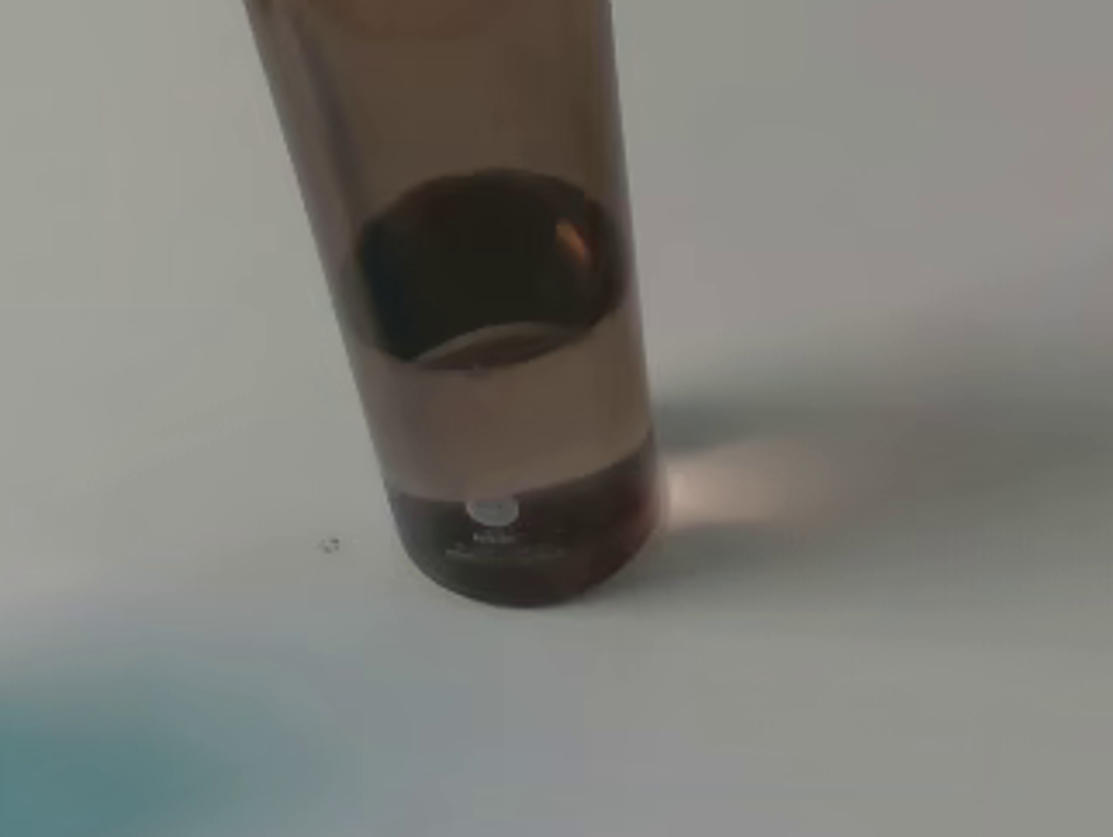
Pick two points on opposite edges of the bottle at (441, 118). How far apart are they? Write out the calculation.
Actual span ≈ 5.2 cm
Endpoints: (289, 138), (618, 97)
Span in the image = √((618 - 289)² + (138 - 97)²) = 332 px
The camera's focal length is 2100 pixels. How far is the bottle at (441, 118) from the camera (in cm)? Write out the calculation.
Distance from the camera = focal length · actual span / span in the image = 2100 · 5.2 / 332 = 32.9 cm
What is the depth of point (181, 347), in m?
0.467
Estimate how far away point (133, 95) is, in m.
0.529
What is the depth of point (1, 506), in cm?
43.5
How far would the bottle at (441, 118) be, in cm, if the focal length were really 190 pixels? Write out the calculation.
Distance from the camera = focal length · actual span / span in the image = 190 · 5.2 / 332 = 3.0 cm
